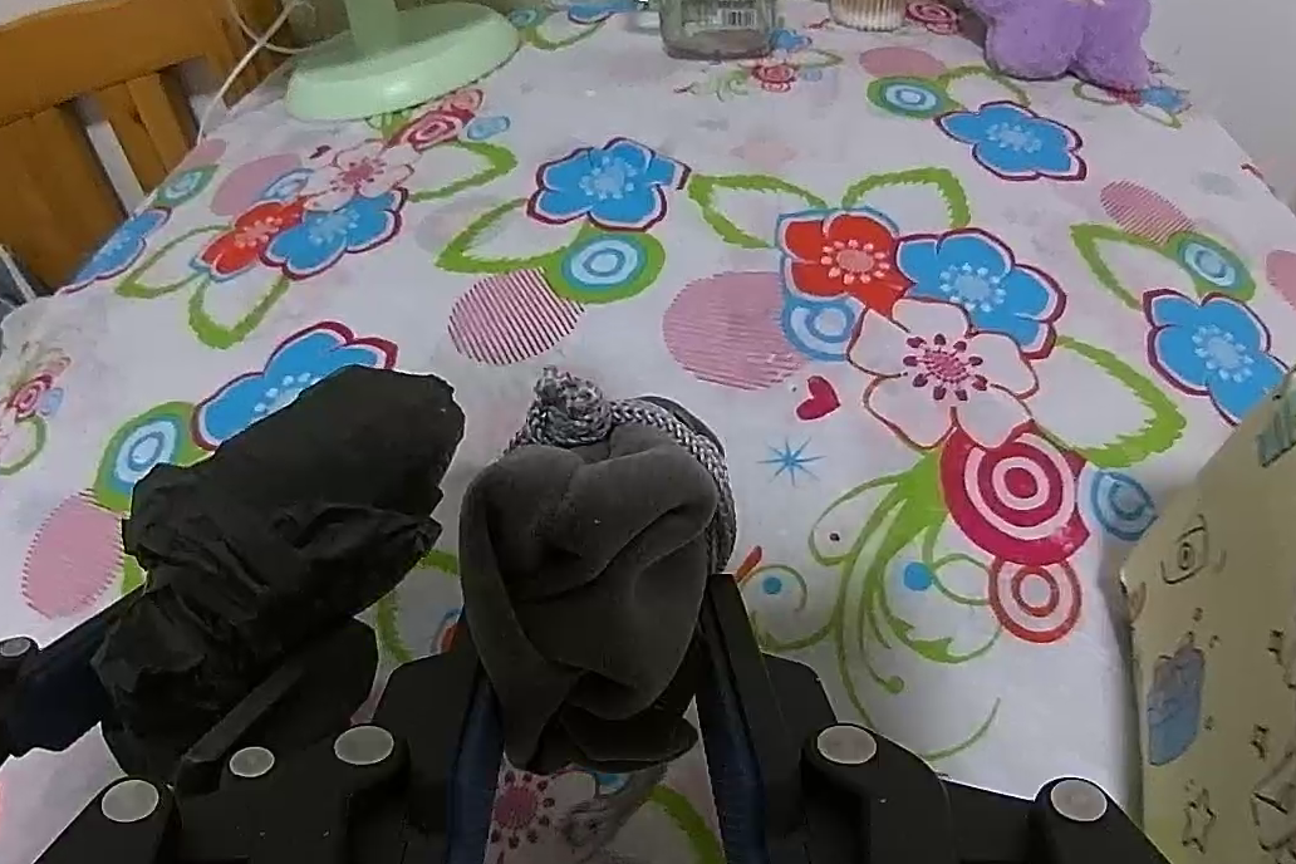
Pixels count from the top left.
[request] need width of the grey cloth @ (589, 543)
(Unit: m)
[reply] 0.030 m
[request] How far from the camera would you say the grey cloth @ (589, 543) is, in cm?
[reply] 9.0 cm
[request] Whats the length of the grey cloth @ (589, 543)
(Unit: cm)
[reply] 5.3 cm
